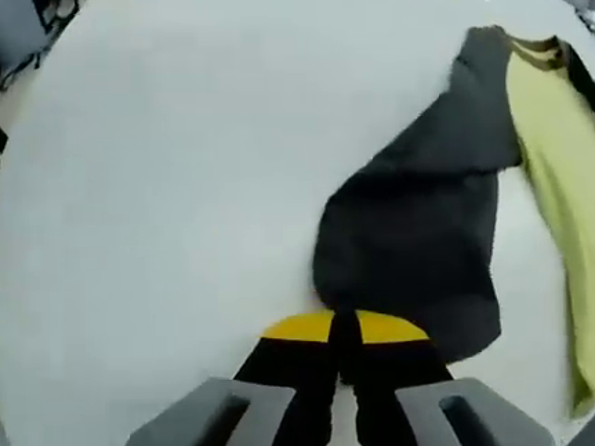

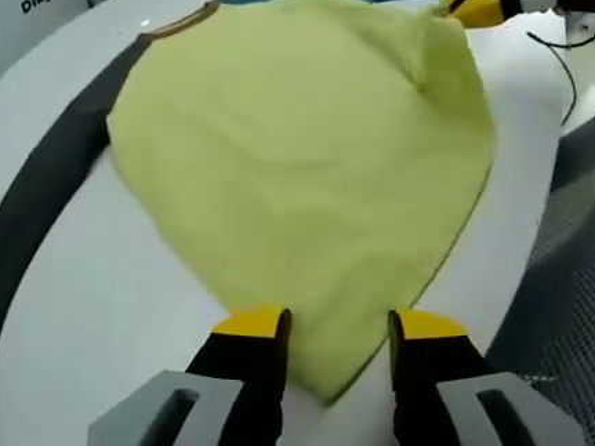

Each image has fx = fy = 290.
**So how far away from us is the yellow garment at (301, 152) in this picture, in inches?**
~7.1 inches

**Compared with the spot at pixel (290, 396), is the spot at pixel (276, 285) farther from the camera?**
yes

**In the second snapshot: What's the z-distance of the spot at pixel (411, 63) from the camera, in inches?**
~8.3 inches

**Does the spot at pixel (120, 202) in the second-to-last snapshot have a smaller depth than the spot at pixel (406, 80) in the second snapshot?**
yes

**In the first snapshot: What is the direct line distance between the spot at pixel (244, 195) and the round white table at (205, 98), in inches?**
~2.9 inches

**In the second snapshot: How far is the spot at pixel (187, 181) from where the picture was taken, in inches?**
~6.9 inches

